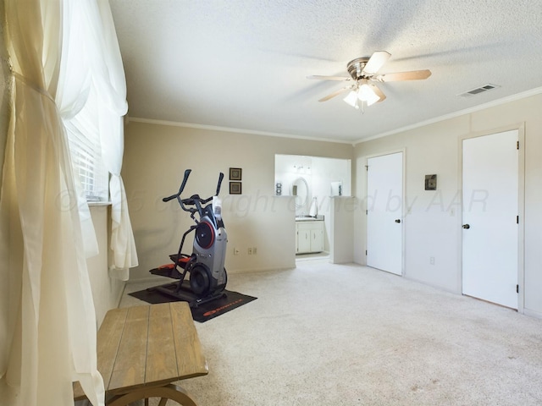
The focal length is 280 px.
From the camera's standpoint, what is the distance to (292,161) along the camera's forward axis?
6.98 meters

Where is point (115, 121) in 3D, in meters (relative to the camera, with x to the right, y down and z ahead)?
(-1.29, -0.68, 2.29)

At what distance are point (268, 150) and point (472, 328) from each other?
146 inches

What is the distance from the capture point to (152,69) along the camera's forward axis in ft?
8.35

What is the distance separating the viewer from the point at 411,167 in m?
4.40

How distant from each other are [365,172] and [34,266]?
5.30m

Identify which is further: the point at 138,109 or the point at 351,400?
the point at 138,109

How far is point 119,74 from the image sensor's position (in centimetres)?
186

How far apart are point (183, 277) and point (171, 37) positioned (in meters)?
2.65

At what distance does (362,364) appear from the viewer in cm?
210

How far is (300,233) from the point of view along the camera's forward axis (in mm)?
6371

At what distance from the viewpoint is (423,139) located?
421 centimetres

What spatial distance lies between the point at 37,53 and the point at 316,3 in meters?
1.54

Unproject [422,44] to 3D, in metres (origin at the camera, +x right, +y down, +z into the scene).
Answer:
(1.13, -1.19, 2.07)

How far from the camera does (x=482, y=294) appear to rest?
350cm

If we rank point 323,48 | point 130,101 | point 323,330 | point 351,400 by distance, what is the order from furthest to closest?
1. point 130,101
2. point 323,330
3. point 323,48
4. point 351,400

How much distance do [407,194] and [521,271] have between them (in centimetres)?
174

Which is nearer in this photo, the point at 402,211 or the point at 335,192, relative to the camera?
the point at 402,211

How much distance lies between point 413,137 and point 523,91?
1.46m

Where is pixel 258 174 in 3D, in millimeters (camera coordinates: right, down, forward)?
(-216, -499, 4848)

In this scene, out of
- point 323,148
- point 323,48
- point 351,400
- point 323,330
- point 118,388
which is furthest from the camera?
point 323,148

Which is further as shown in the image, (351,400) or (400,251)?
(400,251)

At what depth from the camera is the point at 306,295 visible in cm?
365
